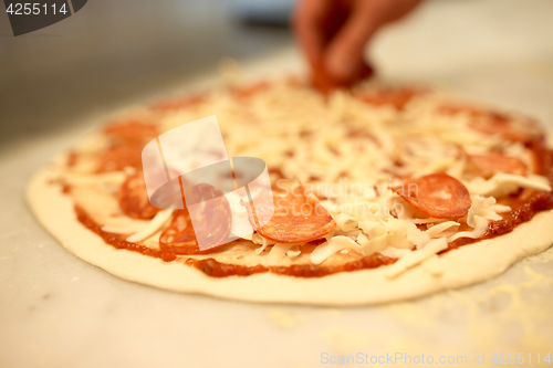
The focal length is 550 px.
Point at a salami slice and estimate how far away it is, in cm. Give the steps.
Location: (294, 218)
Endpoints: (250, 219), (331, 217)
Size in pixels = sqrt((331 - 250)^2 + (219 - 217)^2) = 81 px
Real size ≈ 4.2 cm
Distance = focal length * real size / size in pixels = 550 * 4.2 / 81 = 28.5 cm
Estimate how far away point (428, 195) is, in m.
0.300
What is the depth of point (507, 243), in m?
0.280
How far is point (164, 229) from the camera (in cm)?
30.6
